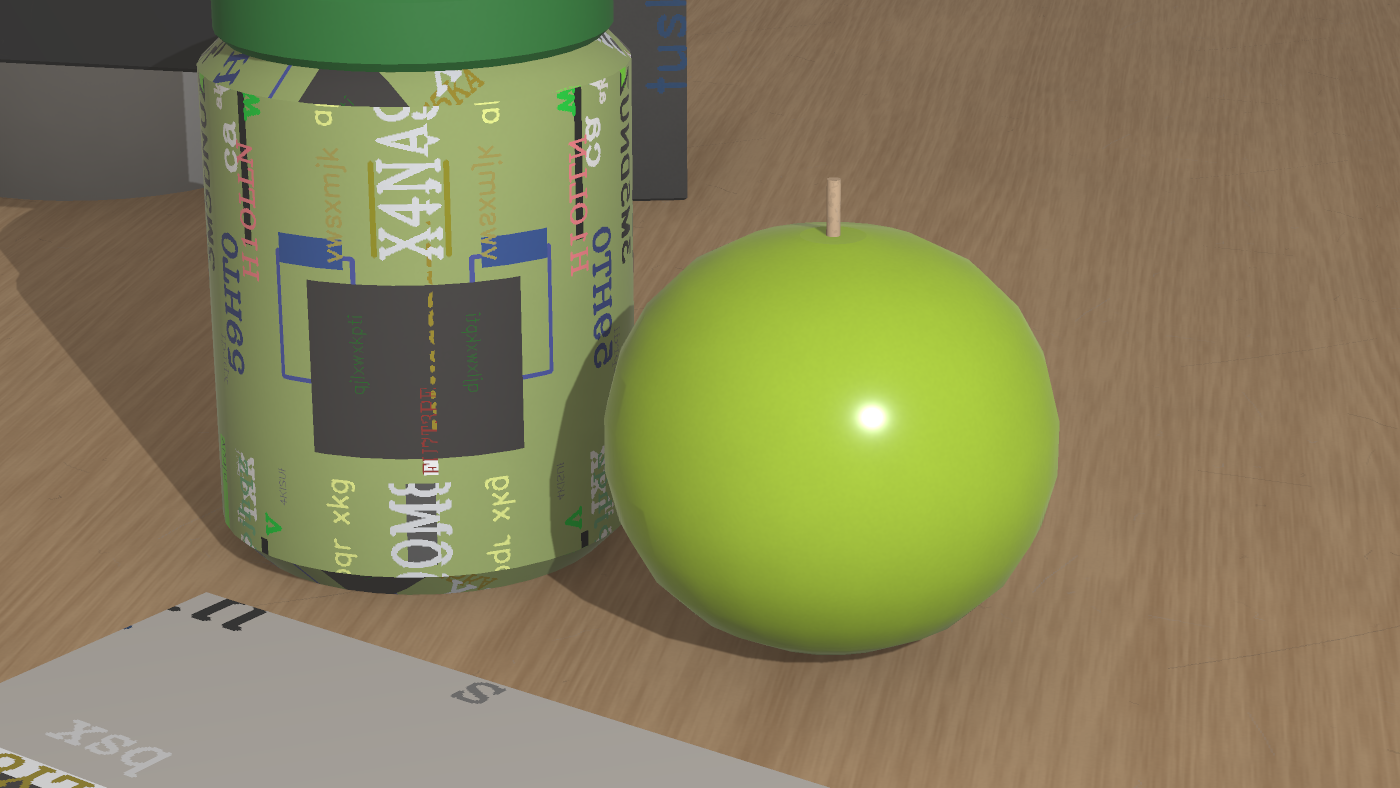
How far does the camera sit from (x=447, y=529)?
21.83 inches

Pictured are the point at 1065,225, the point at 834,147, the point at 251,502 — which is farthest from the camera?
the point at 834,147

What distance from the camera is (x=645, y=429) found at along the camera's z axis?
51.3 cm

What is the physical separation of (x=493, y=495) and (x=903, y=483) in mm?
93

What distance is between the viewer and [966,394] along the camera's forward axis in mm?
503

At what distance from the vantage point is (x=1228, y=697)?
52.0 cm

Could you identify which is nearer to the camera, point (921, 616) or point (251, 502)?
point (921, 616)

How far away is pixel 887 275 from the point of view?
51.0 centimetres

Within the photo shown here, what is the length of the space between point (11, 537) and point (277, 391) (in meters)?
0.076

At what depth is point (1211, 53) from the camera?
3.324 feet

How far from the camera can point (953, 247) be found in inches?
31.05

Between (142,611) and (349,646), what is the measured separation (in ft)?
0.408

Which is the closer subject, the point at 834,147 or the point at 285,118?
the point at 285,118

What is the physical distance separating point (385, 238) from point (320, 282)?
0.016 metres

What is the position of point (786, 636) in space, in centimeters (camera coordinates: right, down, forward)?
(1.5, 4.2, 51.8)

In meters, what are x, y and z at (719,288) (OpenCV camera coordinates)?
(0.003, -0.018, 0.514)

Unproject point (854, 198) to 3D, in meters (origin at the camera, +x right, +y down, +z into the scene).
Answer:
(0.043, -0.055, 0.836)

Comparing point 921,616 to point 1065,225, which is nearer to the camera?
point 921,616

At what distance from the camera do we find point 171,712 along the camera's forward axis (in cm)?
42.3

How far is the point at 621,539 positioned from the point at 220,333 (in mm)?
89

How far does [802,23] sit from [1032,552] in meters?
0.506

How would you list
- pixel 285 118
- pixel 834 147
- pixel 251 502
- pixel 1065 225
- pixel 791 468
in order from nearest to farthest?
pixel 791 468, pixel 285 118, pixel 251 502, pixel 1065 225, pixel 834 147

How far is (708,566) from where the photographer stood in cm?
51.0
